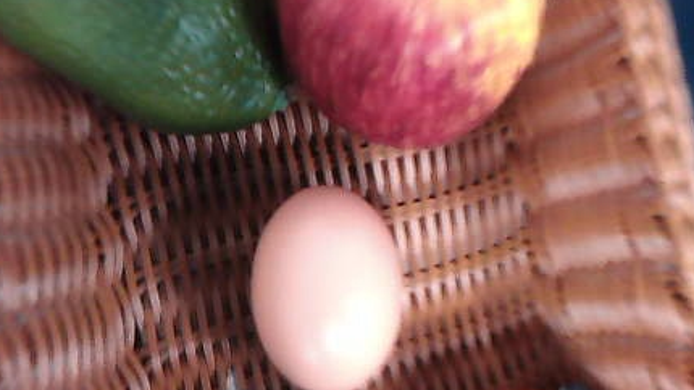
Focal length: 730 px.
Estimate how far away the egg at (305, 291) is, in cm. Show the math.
Actual size ≈ 4.2 cm
Edges: (250, 291), (402, 291)
Apparent size = 402 - 250 = 152 px
Depth = focal length × actual size / apparent size = 730 × 4.2 / 152 = 20.2 cm
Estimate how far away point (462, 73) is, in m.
0.175
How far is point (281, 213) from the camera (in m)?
0.202
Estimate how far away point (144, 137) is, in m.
0.228
